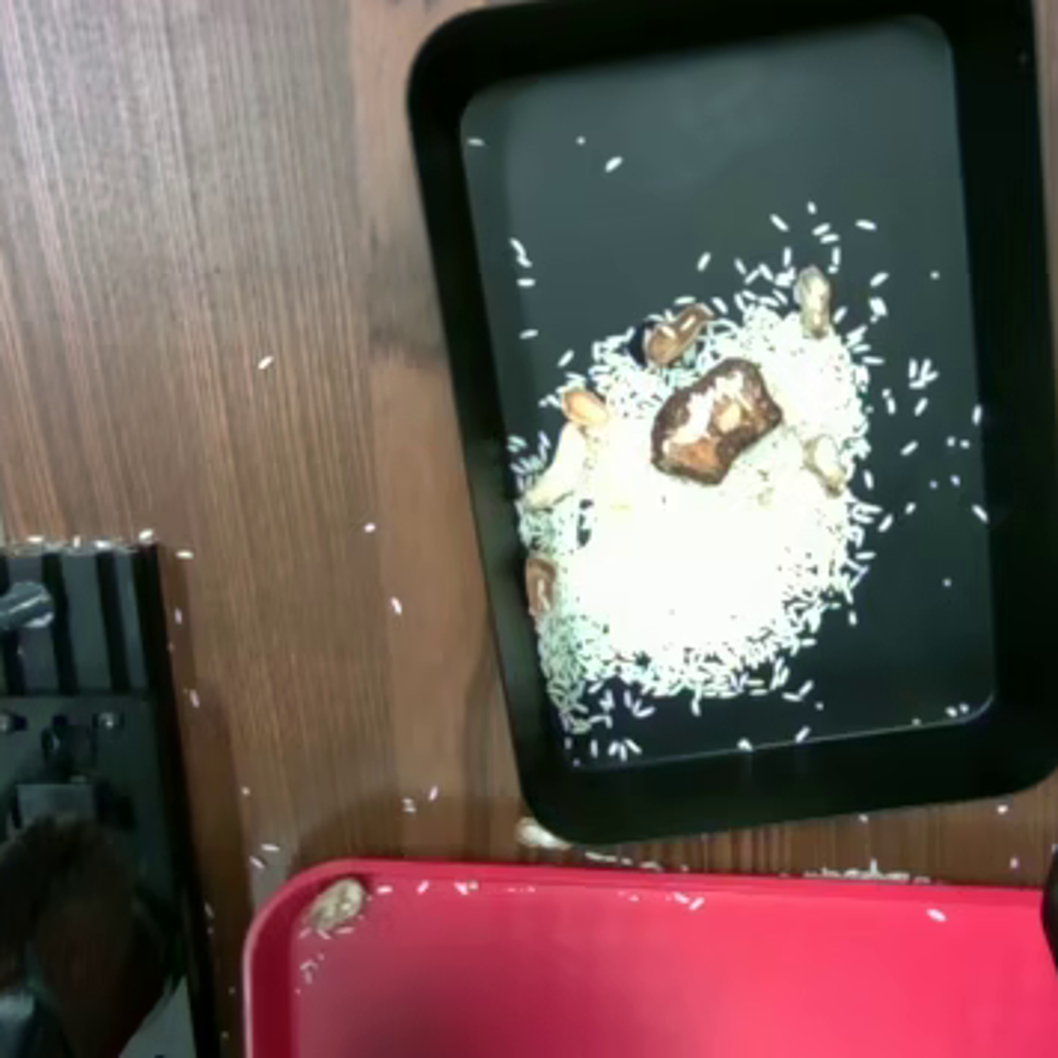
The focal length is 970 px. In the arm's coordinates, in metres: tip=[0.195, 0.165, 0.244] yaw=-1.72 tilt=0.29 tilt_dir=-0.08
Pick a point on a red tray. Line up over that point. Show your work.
Red tray: at (503, 958)
Spot straight below the gripper: (598, 505)
Offset right in the picture: about -0.035 m
Offset up in the picture: about -0.181 m
Picture right, in the arm's axes = (cos(yaw), sin(yaw)) = (cos(-1.72), sin(-1.72)) = (-0.149, -0.989)
Picture up, in the arm's axes = (-sin(yaw), cos(yaw)) = (0.989, -0.149)
Move = offset right * picture right + offset up * picture up = -0.035 * (-0.149, -0.989) + (-0.181) * (0.989, -0.149) = (-0.174, 0.062) m
New position = tip + move = (0.195, 0.165) + (-0.174, 0.062) = (0.021, 0.227) m
Length of the move = sqrt((-0.174)^2 + 0.062^2) = 0.185 m
Lined up already (within 0.02 m)? 0.185 >= 0.02, so no
